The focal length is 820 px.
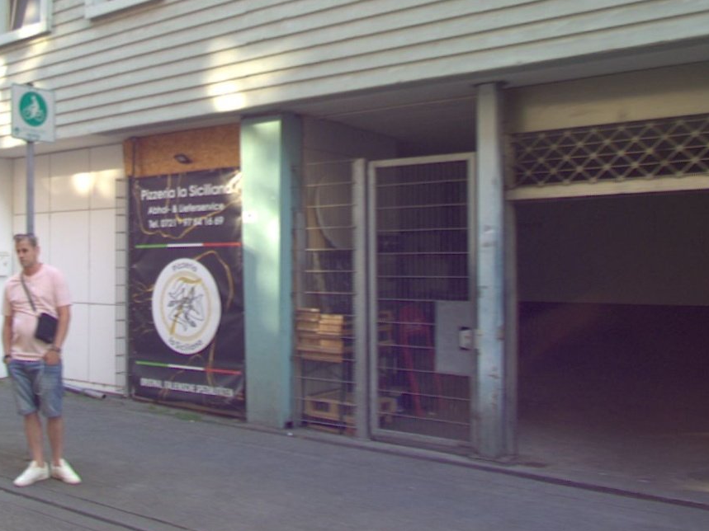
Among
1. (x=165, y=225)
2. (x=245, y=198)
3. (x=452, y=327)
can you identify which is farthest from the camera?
(x=165, y=225)

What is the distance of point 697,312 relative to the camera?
1641cm

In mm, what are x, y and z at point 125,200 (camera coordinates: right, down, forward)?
(-2709, -741, 9451)

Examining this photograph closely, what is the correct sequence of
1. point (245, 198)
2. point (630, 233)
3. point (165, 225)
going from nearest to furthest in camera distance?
point (245, 198) < point (165, 225) < point (630, 233)

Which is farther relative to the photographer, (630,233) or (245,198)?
(630,233)

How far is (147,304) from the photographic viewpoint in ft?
29.1

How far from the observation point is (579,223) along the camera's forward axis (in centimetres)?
1717

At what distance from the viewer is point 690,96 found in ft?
21.7

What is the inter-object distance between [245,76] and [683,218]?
11.1 m

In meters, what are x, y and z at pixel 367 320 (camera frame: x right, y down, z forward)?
(0.09, 0.48, 7.60)

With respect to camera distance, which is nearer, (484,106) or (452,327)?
(452,327)

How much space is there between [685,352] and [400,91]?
989 centimetres

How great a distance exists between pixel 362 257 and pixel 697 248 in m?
10.6

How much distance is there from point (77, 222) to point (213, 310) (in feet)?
8.79

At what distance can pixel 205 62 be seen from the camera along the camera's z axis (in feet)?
26.2

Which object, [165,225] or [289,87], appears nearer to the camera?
[289,87]

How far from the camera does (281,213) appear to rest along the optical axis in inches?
311

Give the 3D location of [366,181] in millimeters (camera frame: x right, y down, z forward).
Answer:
(86, -739, 7601)

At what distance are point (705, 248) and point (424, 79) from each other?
431 inches

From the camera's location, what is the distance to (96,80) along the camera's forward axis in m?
8.85

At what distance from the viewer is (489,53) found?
6.55m

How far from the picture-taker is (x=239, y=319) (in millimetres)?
8264

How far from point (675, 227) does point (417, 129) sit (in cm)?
861
